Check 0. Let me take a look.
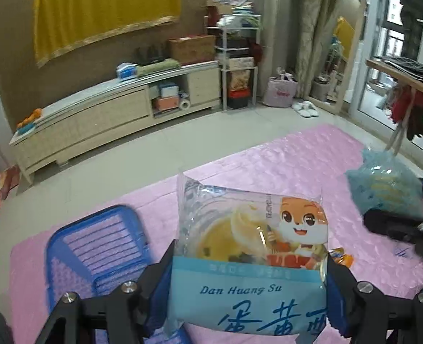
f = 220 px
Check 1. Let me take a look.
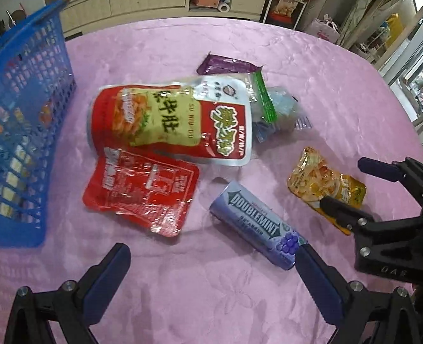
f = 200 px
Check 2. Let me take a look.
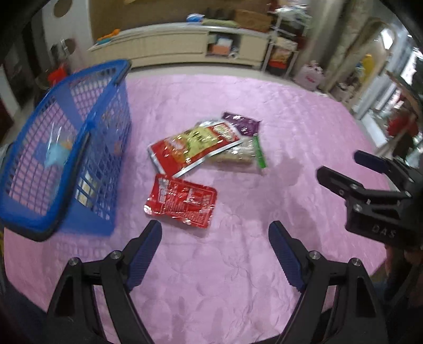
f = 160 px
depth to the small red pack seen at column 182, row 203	0.19 m.
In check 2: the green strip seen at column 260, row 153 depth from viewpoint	0.23 m.
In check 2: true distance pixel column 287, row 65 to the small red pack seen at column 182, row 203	1.67 m.
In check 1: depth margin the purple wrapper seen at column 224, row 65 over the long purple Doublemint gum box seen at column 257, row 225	0.08 m.
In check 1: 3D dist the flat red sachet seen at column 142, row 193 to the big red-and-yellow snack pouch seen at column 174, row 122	0.06 m.
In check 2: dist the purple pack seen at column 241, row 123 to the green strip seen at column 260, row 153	0.08 m.
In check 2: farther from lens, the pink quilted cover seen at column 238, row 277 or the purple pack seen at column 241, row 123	The purple pack.
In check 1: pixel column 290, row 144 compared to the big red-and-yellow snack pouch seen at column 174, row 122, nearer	The big red-and-yellow snack pouch seen at column 174, row 122.
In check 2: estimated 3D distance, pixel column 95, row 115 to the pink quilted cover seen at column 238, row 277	0.22 m.
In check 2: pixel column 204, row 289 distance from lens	0.15 m.
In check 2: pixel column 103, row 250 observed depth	0.15 m.
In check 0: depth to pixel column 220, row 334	0.26 m.
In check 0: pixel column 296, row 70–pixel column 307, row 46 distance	0.25 m.
